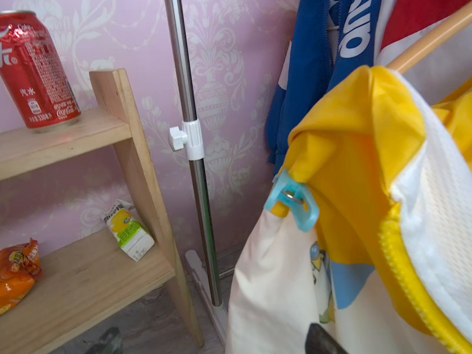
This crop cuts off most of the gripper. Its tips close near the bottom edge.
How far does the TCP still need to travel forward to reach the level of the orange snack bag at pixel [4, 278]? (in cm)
19.6 cm
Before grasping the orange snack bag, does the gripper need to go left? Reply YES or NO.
YES
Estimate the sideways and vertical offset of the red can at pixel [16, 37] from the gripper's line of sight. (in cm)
Left: 20.8 cm, then up: 11.4 cm
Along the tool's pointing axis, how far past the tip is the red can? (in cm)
23.6 cm
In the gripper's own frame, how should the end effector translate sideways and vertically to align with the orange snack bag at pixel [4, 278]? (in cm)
Left: 29.7 cm, then down: 16.0 cm
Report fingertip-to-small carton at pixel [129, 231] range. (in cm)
33.1 cm
